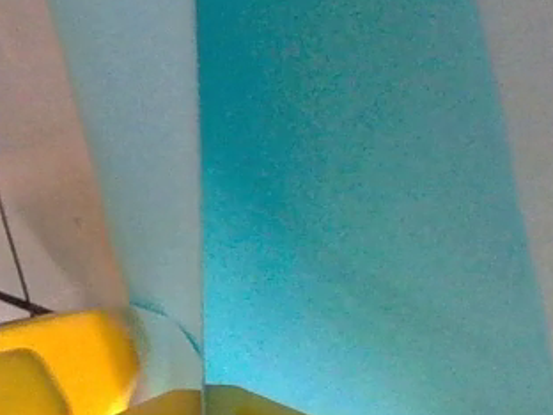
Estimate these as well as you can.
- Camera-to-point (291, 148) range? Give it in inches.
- 4.1 inches
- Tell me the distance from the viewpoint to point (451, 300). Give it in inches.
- 3.5 inches
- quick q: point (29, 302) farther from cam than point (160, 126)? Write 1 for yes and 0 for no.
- 1
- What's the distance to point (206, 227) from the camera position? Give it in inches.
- 5.0 inches
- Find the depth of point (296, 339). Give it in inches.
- 4.5 inches
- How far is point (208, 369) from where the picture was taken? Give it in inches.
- 5.5 inches
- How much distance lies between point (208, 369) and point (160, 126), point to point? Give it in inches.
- 1.9 inches
